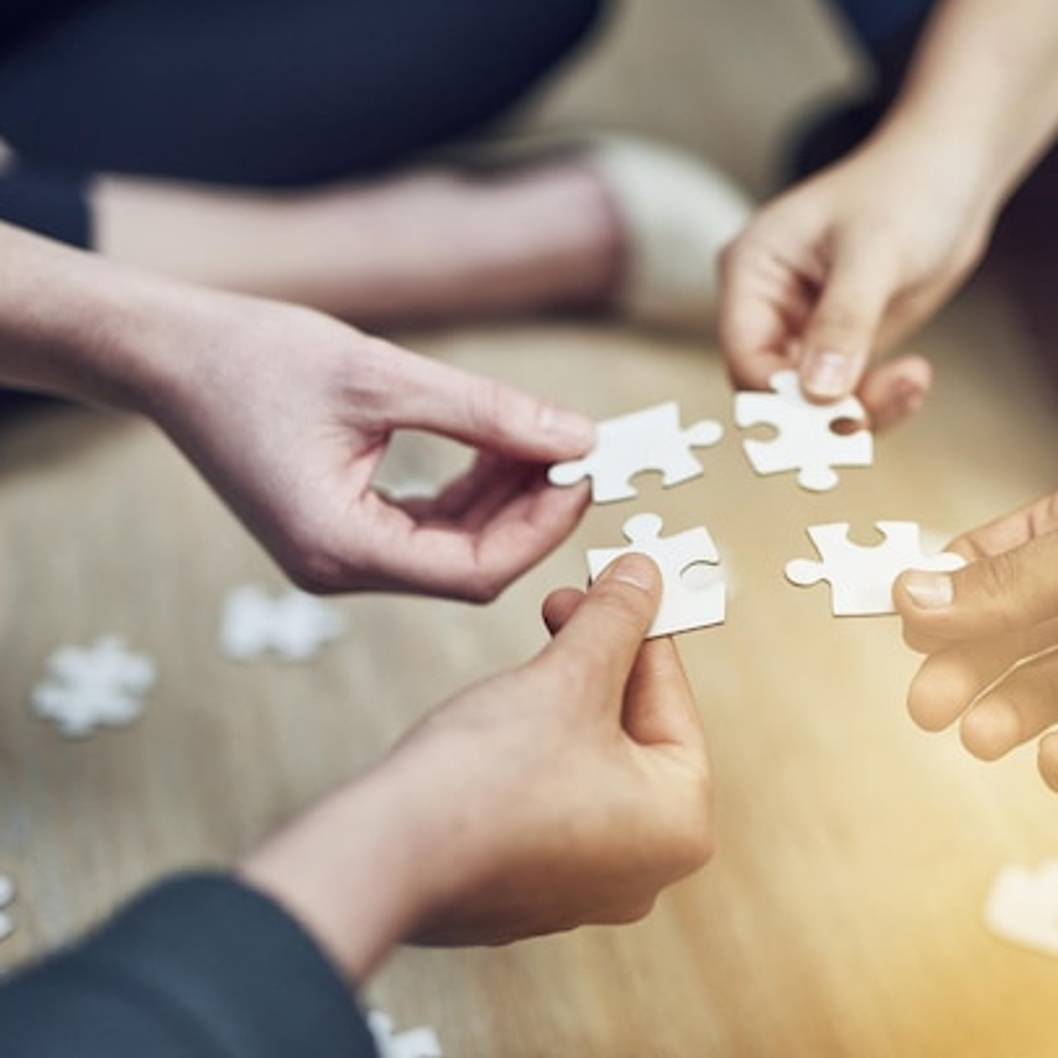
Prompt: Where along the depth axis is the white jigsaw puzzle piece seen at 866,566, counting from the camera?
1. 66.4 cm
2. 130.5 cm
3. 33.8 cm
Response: 1

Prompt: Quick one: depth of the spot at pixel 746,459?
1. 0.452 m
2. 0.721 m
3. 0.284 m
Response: 2

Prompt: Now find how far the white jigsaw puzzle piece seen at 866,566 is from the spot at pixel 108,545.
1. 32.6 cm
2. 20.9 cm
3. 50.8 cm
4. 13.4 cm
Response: 1

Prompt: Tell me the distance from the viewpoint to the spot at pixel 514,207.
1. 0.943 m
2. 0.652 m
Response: 1

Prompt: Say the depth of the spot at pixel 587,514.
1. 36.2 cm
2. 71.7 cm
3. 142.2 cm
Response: 2

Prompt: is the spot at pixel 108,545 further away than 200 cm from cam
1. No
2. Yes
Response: 1

